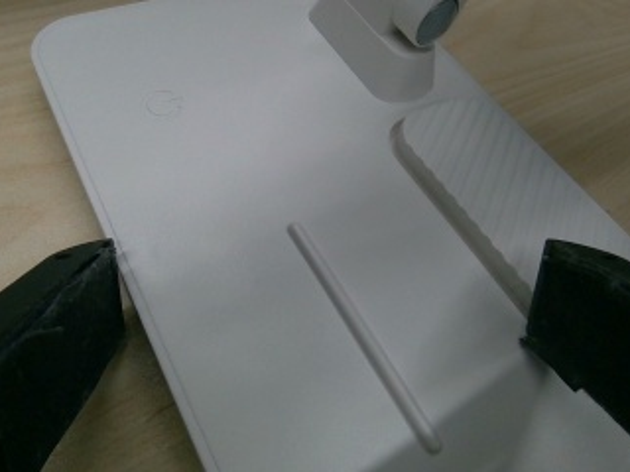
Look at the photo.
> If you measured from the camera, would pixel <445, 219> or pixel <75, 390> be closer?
Pixel <75, 390>
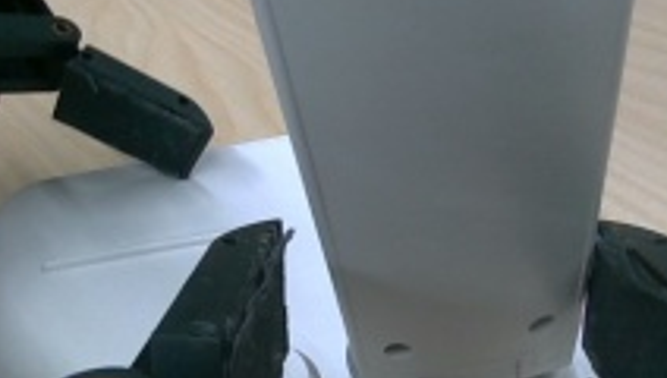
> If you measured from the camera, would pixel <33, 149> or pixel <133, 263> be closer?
Pixel <133, 263>
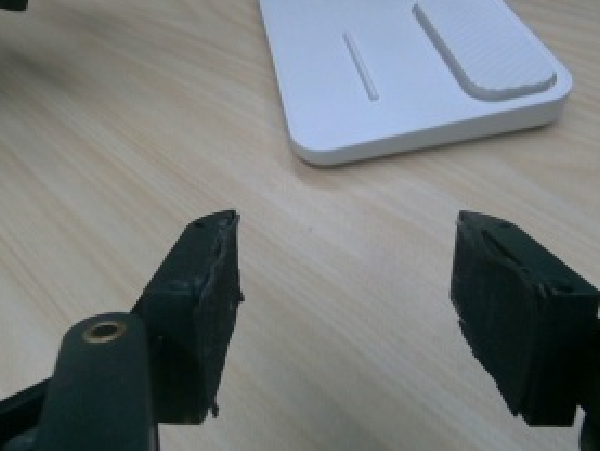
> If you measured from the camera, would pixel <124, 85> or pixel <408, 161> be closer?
Pixel <408, 161>
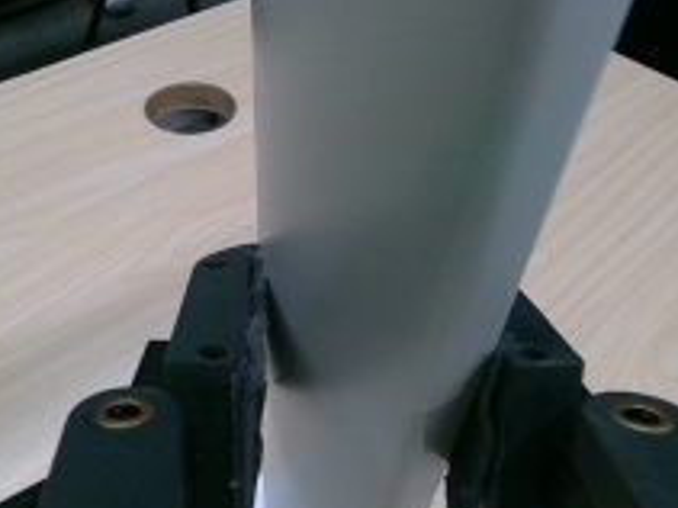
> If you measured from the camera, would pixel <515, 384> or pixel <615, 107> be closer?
Pixel <515, 384>
